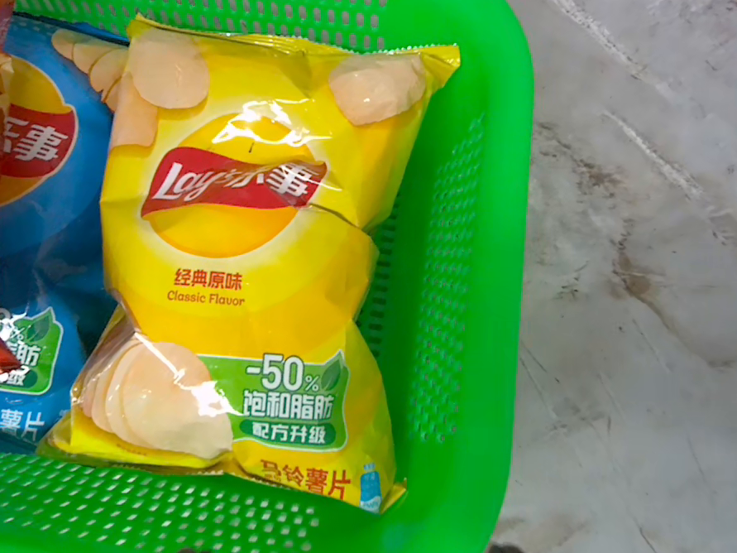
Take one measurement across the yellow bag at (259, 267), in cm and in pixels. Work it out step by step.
Real size ≈ 18.3 cm
Edge pixels: (222, 471), (301, 40)
Apparent size = √((301 - 222)² + (471 - 40)²) = 438 px
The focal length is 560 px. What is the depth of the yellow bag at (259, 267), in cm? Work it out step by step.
Distance = focal length × real size / apparent size = 560 × 18.3 / 438 = 23.4 cm
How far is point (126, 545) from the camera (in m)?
0.208
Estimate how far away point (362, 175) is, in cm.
23.8
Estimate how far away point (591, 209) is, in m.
0.316
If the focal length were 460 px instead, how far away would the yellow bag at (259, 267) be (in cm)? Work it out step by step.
Distance = focal length × real size / apparent size = 460 × 18.3 / 438 = 19.2 cm
